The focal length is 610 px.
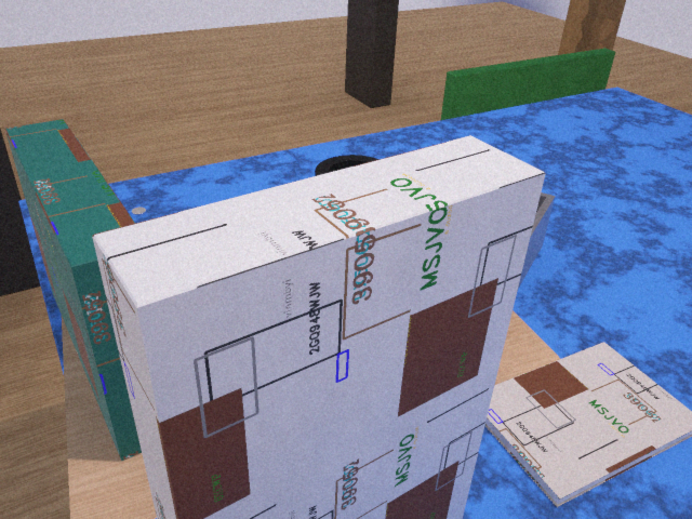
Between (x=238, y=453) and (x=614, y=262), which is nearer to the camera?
(x=238, y=453)

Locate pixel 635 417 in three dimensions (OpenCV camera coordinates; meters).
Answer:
(0.263, 0.144, 0.558)

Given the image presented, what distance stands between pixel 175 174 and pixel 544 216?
0.553 meters

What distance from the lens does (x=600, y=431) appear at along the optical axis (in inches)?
21.36

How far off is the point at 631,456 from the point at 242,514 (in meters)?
0.371

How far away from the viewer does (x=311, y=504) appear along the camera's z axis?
329mm

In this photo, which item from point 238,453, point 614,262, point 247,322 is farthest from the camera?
point 614,262

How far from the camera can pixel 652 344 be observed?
2.169 feet

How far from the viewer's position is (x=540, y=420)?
55.1cm

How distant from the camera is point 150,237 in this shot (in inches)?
9.43

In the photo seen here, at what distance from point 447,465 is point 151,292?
264mm

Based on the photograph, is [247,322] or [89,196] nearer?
[247,322]

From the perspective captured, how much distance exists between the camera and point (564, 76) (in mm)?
2370

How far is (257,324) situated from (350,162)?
69.0 centimetres

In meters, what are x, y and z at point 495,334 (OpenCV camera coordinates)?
(0.086, 0.043, 0.353)

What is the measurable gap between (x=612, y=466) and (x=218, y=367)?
40.7 cm

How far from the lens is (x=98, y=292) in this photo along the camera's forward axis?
42.2 centimetres

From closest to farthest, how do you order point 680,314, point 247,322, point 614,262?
point 247,322, point 680,314, point 614,262

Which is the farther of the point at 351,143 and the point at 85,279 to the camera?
the point at 351,143

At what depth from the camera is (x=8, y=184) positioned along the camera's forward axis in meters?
1.838

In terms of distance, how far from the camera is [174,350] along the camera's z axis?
0.223 m

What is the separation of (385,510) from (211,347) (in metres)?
0.209

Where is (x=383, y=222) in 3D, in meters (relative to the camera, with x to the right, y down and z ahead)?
(0.016, -0.016, 0.256)
